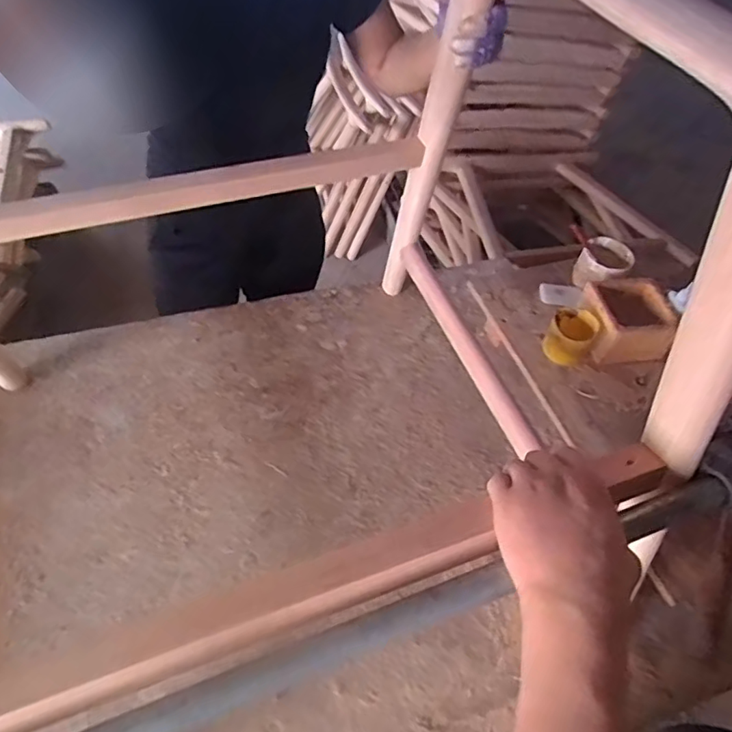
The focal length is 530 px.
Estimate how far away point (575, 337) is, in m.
0.846
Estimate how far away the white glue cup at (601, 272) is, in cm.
96.8
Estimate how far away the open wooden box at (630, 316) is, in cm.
88.2
